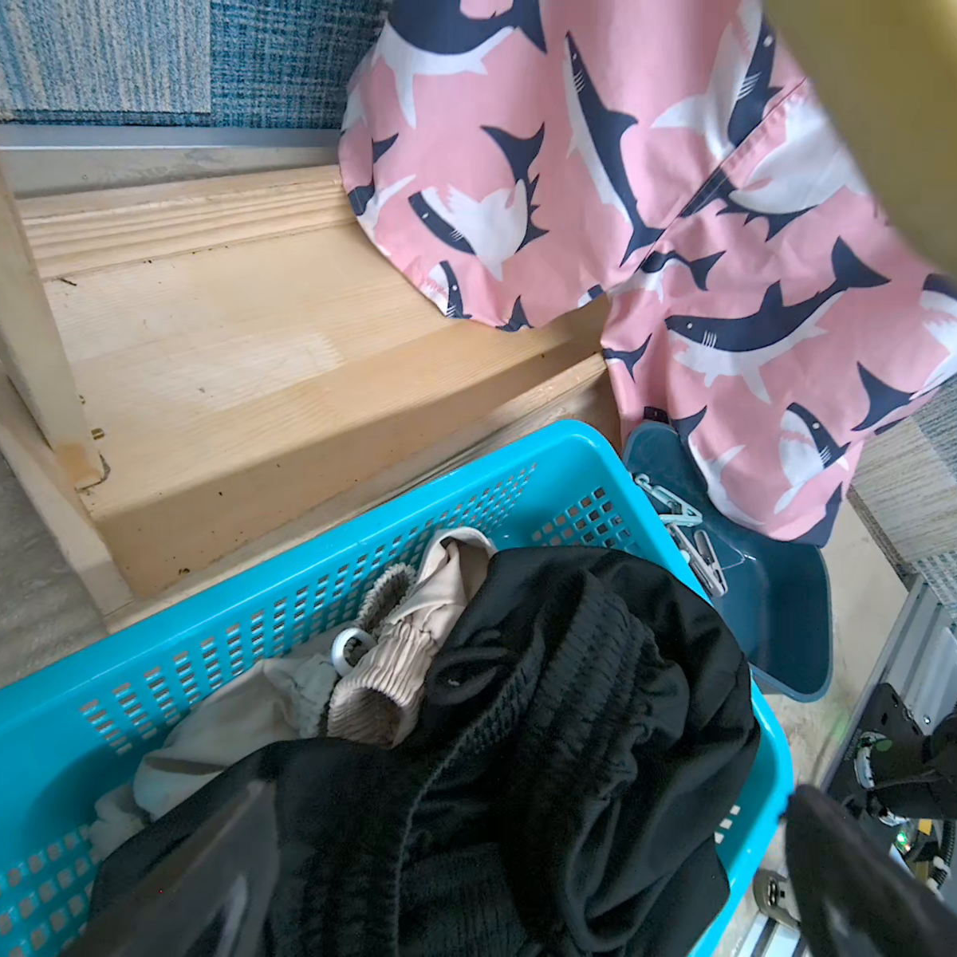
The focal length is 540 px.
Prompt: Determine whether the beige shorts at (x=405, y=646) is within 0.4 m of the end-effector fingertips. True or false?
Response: true

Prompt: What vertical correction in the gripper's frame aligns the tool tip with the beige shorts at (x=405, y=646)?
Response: 0.093 m down

